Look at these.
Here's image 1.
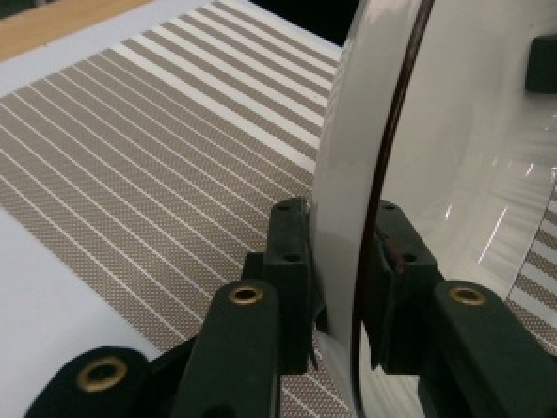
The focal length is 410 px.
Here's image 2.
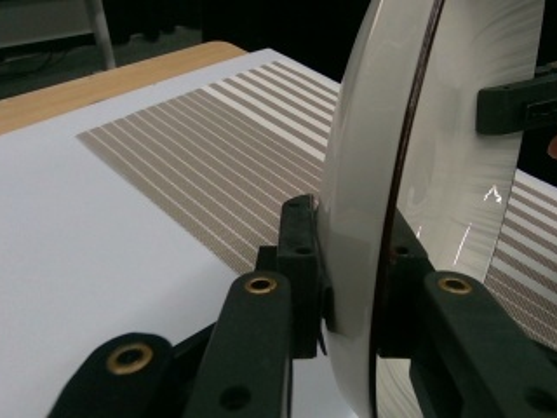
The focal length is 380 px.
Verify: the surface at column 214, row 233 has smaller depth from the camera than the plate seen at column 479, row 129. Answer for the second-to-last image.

no

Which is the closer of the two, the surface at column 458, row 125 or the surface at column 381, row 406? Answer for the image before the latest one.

surface at column 381, row 406

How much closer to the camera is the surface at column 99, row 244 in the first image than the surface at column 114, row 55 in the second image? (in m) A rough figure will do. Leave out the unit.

1.56

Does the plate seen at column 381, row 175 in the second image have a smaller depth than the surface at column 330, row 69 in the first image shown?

yes

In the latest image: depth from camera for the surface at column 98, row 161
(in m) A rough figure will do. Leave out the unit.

0.35

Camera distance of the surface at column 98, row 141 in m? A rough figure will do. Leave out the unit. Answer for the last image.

0.36

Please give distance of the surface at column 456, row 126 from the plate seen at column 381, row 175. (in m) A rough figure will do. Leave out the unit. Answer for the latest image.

0.15

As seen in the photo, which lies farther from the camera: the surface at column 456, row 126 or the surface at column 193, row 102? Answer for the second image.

surface at column 193, row 102

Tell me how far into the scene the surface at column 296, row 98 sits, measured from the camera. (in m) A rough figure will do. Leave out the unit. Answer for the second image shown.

0.46

